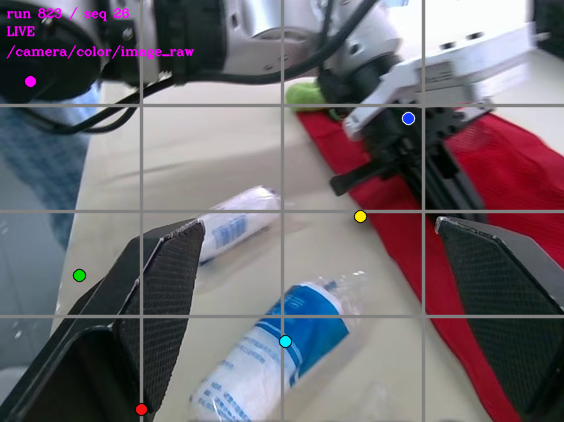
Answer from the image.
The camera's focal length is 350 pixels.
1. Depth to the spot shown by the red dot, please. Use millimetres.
65
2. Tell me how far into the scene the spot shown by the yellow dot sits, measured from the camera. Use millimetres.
252
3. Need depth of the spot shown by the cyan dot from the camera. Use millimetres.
162
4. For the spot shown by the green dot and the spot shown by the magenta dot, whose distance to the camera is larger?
spot shown by the green dot
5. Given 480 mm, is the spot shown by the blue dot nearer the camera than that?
Yes.
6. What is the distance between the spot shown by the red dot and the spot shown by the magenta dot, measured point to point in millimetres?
199
